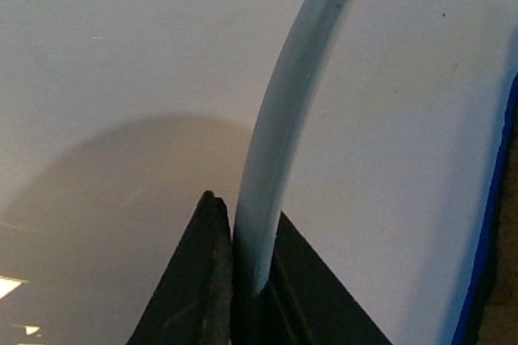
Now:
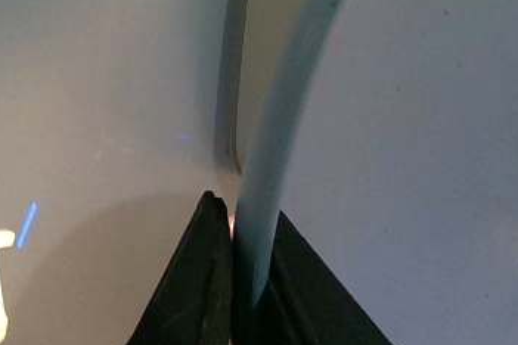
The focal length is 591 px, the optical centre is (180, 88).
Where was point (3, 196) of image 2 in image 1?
hidden
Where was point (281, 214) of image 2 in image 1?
on the gripper
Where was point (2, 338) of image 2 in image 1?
out of view
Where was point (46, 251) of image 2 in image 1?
out of view
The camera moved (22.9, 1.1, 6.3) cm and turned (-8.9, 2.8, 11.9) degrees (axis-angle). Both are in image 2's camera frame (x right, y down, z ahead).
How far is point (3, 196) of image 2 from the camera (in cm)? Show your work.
Match in image 1: hidden, so can't triangulate
Depth by eye ≈ 33.5 cm
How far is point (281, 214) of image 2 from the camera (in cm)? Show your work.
Match in image 1: it moves with the camera, so can't triangulate
Depth by eye ≈ 8.9 cm
